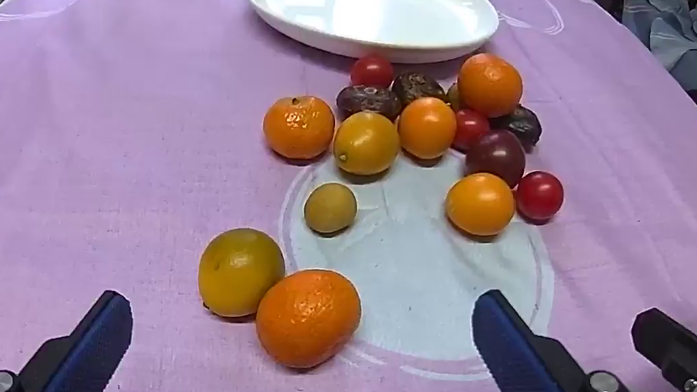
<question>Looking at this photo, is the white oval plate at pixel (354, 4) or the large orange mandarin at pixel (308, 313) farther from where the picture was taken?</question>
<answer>The white oval plate.</answer>
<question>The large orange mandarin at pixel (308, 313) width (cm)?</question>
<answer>4.3 cm.</answer>
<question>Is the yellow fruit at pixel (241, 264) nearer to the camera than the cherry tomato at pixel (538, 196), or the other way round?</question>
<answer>The yellow fruit.</answer>
